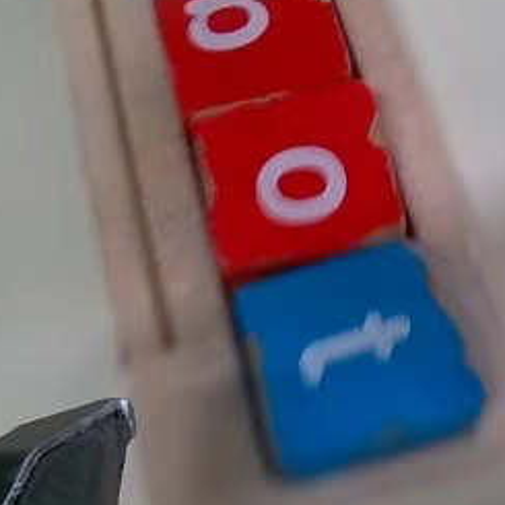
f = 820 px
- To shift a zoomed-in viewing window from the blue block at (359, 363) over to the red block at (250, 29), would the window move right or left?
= left
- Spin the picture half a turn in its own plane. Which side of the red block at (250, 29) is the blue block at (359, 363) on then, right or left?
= left
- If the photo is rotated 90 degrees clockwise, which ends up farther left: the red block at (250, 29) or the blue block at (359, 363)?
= the blue block
